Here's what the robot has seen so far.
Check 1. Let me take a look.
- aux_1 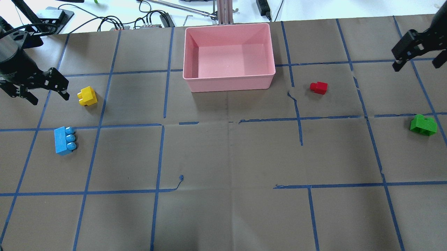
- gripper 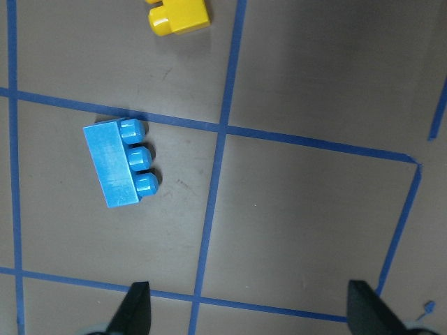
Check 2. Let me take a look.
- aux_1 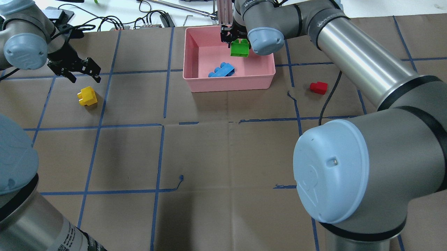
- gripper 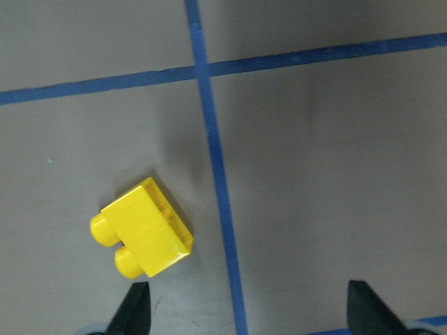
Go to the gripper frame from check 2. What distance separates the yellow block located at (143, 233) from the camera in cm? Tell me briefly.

That's 23.8 cm.

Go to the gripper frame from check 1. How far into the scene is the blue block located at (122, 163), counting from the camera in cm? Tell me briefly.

About 35.5 cm.

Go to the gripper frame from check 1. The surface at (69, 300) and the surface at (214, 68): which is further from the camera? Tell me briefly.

That's the surface at (69, 300).

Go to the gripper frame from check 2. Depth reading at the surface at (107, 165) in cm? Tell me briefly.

Looks like 26.1 cm.

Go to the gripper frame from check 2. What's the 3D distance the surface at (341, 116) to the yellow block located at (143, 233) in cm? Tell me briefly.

Straight line: 17.7 cm.

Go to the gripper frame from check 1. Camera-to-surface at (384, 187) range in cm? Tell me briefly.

Roughly 39.5 cm from the viewpoint.

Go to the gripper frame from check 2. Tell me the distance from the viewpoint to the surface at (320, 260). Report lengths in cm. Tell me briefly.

Around 27.7 cm.

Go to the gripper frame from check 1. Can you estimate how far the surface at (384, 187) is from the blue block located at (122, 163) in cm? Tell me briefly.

My estimate is 31.0 cm.

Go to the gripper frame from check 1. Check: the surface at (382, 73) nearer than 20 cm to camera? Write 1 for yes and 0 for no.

0

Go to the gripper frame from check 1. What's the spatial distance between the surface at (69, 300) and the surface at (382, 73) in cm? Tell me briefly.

It comes to 49.2 cm.

